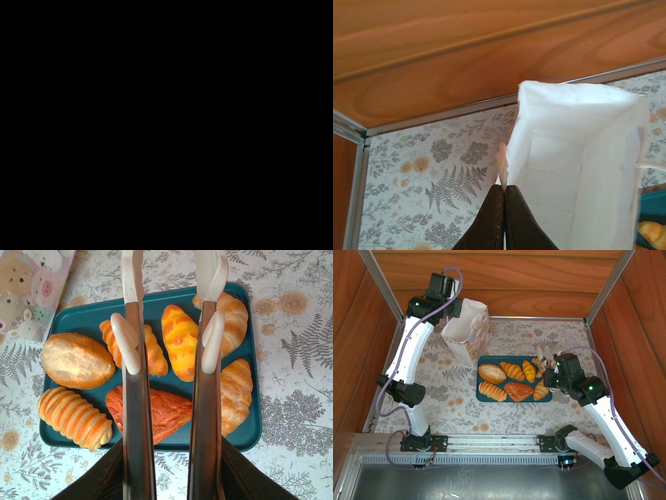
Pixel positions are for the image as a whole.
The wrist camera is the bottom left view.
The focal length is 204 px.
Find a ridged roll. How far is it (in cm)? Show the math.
Position in the image: (74, 417)
Opposite edges: (62, 435), (87, 402)
Size in the image = √((87 - 62)² + (435 - 402)²) = 41 px
Actual size ≈ 6.3 cm
Distance from the camera = focal length × actual size / size in the image = 204 × 6.3 / 41 = 31.3 cm
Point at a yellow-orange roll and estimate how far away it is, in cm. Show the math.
Position in the image: (179, 341)
Opposite edges: (179, 307), (179, 379)
Size in the image = 379 - 307 = 72 px
Actual size ≈ 11.4 cm
Distance from the camera = focal length × actual size / size in the image = 204 × 11.4 / 72 = 32.3 cm
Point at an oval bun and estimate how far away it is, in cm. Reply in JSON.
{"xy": [77, 360], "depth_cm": 32.1}
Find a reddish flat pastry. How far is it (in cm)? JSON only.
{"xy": [169, 409], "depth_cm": 28.6}
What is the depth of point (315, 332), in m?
0.298
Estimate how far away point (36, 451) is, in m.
0.377
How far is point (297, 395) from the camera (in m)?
0.288
